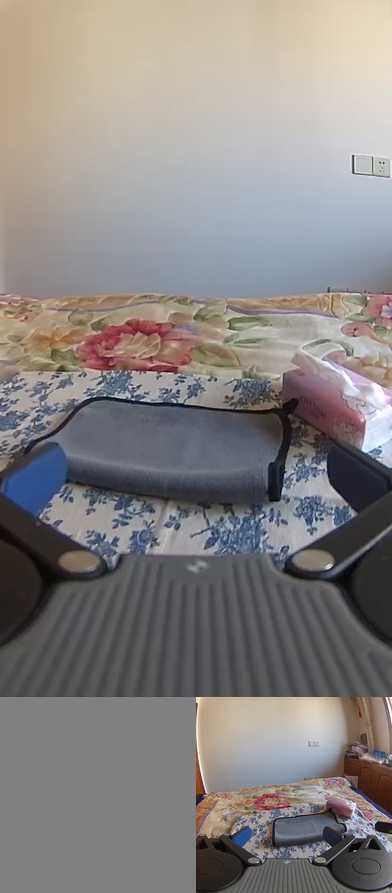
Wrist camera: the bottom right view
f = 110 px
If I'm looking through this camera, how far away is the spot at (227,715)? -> It's 1.143 metres away.
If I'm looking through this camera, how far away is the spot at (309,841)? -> It's 0.372 metres away.
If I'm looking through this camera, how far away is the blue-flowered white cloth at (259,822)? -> It's 0.506 metres away.
